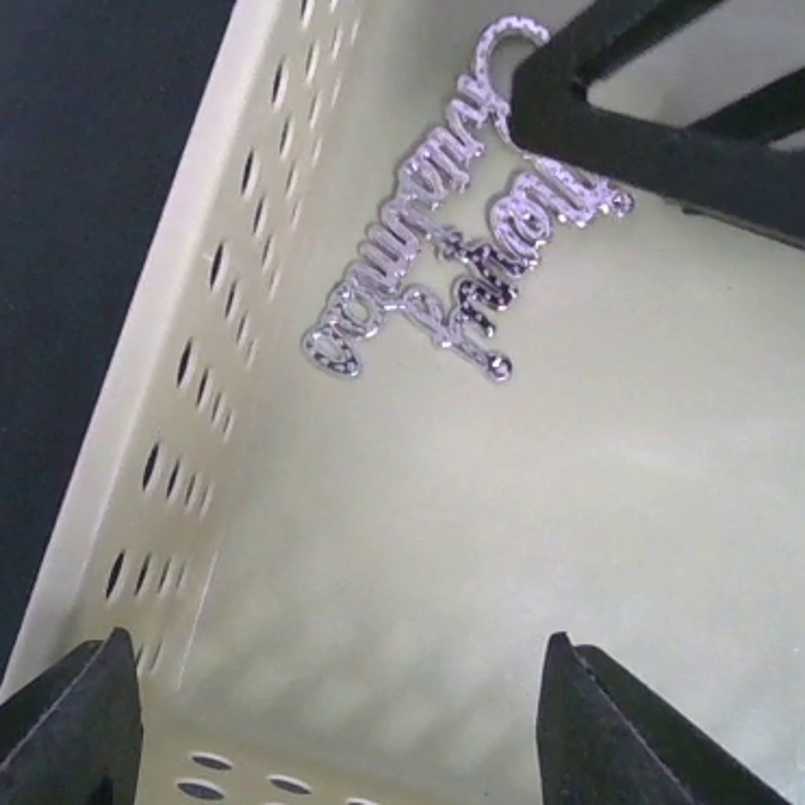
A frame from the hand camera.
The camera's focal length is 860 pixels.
What is the lateral distance, with direction, from the gripper tips to the pale yellow perforated basket located at (740, 474)? Roughly is fine. Spell it out.
Nine centimetres right.
What's the z-distance of the pale yellow perforated basket located at (740, 474) from the camera? Roughly is fine. Spell it out.
Nineteen centimetres.
